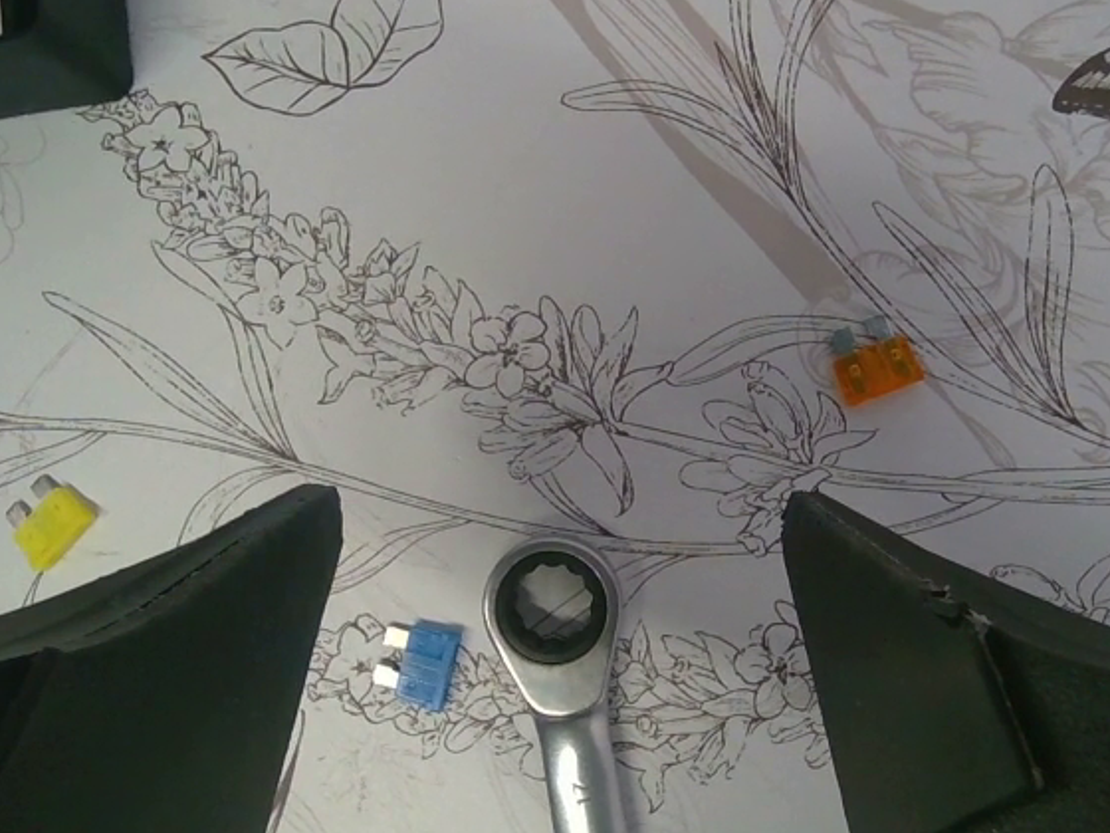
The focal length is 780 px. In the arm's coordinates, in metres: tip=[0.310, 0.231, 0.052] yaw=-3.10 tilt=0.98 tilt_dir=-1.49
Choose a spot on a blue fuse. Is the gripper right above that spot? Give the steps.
Blue fuse: pixel (425, 661)
Where the gripper would land: (561, 503)
Error right in the image: about -0.034 m
Error up in the image: about -0.039 m
Image right, in the arm's axes = (cos(yaw), sin(yaw)) = (cos(-3.10), sin(-3.10)) = (-0.999, -0.042)
Image up, in the arm's axes = (-sin(yaw), cos(yaw)) = (0.042, -0.999)
Move = error right * image right + error up * image up = -0.034 * (-0.999, -0.042) + (-0.039) * (0.042, -0.999) = (0.032, 0.040) m
Goal = tip + move = (0.310, 0.231) + (0.032, 0.040) = (0.342, 0.271) m
Length of the move = sqrt(0.032^2 + 0.040^2) = 0.051 m
Lined up (within 0.02 m)? 0.051 >= 0.02, so no
